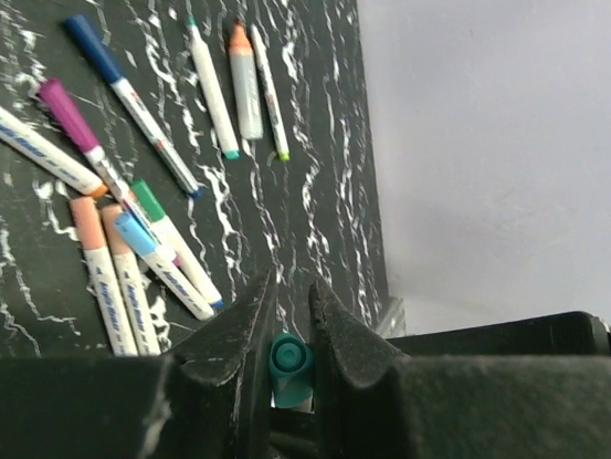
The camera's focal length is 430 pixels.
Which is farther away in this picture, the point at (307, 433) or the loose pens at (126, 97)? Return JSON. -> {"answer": "loose pens at (126, 97)"}
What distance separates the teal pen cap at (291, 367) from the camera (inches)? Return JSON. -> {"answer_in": 4.5}
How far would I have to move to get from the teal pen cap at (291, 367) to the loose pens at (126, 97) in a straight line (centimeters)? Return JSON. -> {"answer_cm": 22.0}
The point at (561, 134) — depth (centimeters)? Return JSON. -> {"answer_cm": 61.6}
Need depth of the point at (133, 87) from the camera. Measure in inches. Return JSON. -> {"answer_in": 11.0}
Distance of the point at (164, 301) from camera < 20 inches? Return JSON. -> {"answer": true}
